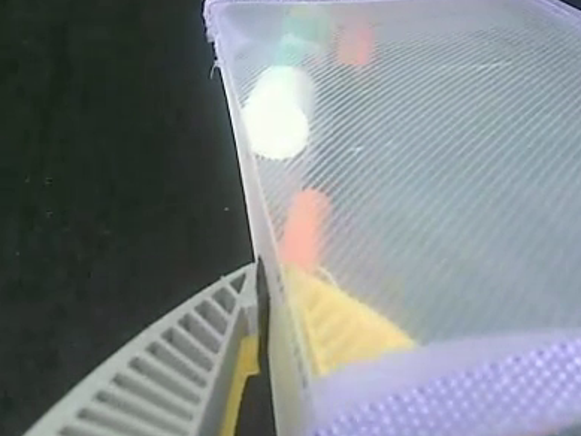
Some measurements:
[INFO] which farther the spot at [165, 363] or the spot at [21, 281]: the spot at [21, 281]
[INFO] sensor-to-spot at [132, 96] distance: 242 mm
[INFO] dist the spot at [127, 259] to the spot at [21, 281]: 36 mm
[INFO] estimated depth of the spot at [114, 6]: 242 mm
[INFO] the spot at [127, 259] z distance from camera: 244 mm
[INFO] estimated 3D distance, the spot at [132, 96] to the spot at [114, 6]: 32 mm
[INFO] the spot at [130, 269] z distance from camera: 244 mm
